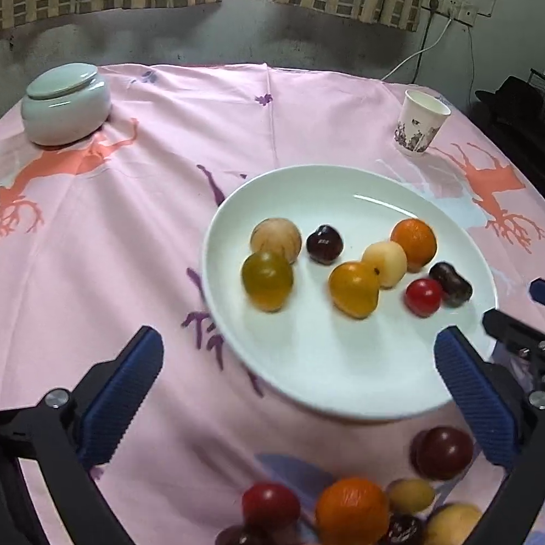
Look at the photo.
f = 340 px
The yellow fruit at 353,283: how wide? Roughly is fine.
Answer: 4 cm.
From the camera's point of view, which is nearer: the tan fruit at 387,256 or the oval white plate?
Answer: The oval white plate.
